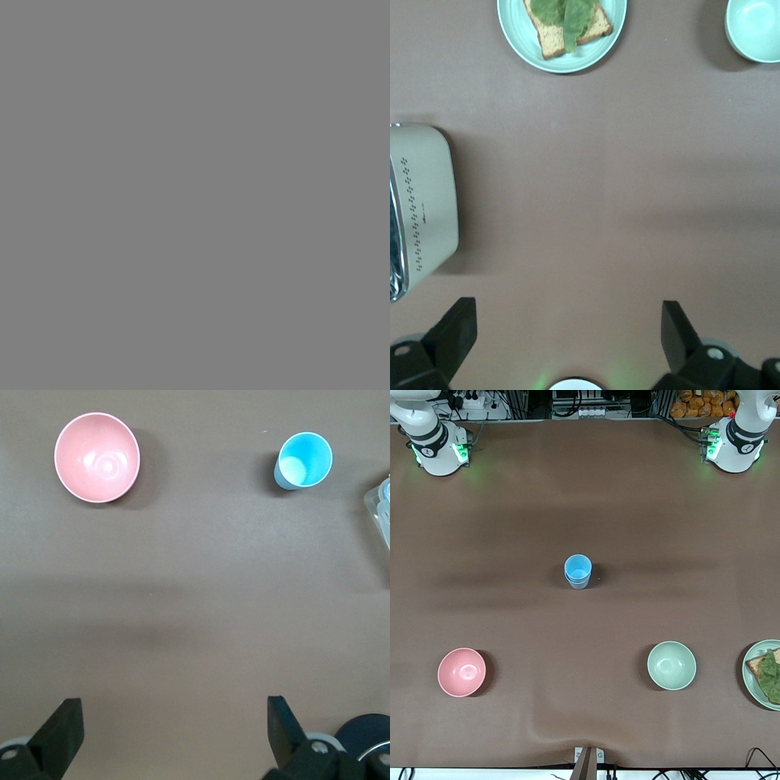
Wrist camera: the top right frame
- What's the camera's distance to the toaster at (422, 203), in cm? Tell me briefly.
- The toaster at (422, 203) sits 46.4cm from the camera.
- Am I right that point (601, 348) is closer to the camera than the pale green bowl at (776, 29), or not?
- No.
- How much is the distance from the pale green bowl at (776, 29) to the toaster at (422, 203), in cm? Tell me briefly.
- Going straight from the pale green bowl at (776, 29) to the toaster at (422, 203) covers 59.2cm.
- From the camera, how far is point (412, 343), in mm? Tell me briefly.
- The estimated depth of point (412, 343) from the camera is 111mm.
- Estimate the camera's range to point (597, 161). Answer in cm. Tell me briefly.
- Relative to the camera, point (597, 161) sits at a depth of 55.3cm.
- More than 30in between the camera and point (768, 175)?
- No.
